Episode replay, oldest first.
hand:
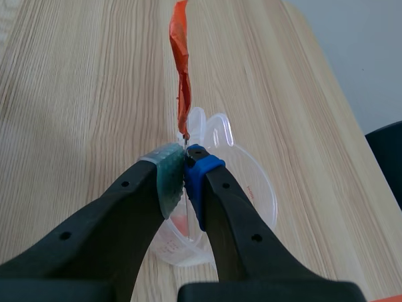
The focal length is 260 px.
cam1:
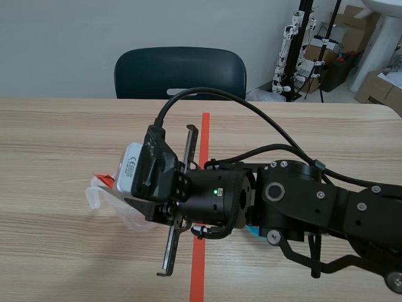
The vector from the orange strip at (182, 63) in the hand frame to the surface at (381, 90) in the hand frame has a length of 0.769 meters.
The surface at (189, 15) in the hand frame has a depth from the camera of 0.438 meters.
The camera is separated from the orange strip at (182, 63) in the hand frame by 0.111 meters.
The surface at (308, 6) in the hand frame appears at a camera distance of 0.685 meters.
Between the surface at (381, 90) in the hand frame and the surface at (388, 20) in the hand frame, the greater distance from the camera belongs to the surface at (381, 90) in the hand frame.
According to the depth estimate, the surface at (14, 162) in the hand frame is 0.222 meters from the camera.
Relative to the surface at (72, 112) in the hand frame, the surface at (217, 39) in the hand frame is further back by 0.172 meters.
